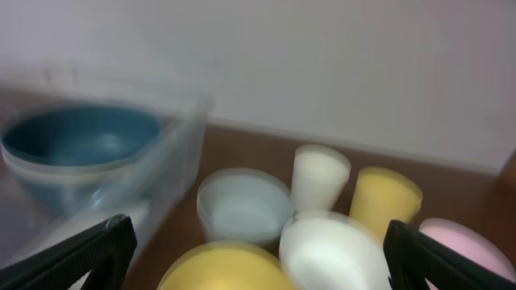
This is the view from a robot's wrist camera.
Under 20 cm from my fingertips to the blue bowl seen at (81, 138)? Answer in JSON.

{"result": false}

